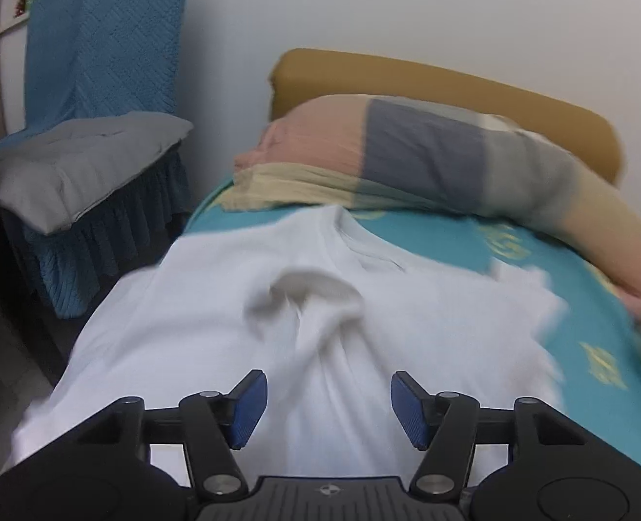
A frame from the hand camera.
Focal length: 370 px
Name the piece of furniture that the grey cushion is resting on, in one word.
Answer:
Chair
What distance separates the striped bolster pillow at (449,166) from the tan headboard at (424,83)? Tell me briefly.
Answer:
Around 33.9 cm, point to point.
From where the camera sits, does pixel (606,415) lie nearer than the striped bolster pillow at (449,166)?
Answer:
Yes.
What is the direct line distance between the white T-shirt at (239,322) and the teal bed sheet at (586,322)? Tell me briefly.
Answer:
Estimated: 33.7 cm.
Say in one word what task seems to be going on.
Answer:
Folding
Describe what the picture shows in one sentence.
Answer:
A black two-fingered gripper with blue pads is in front of a rumpled white shirt spread on a bed with a teal sheet, a multicoloured pillow and a tan headboard, beside a chair with a blue cover and a grey cushion.
